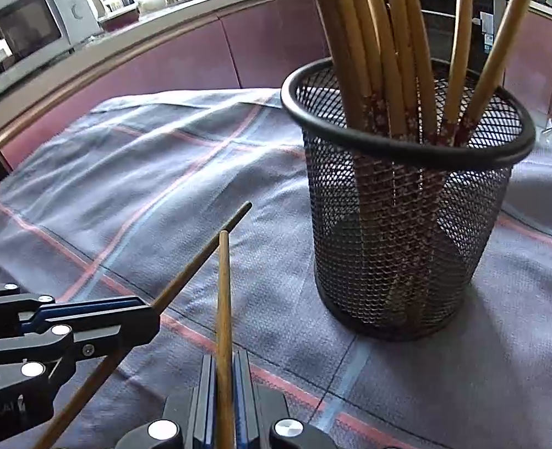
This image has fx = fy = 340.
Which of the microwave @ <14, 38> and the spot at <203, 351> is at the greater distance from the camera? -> microwave @ <14, 38>
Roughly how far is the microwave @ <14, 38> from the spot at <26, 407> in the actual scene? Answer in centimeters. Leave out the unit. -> 90.7
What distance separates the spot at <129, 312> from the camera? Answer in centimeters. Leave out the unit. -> 12.9
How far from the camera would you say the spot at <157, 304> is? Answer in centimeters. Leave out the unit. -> 14.6
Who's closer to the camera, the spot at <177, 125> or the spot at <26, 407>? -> spot at <26, 407>
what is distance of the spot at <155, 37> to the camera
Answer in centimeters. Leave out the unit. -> 70.8
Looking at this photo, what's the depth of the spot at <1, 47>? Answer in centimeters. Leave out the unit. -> 53.5
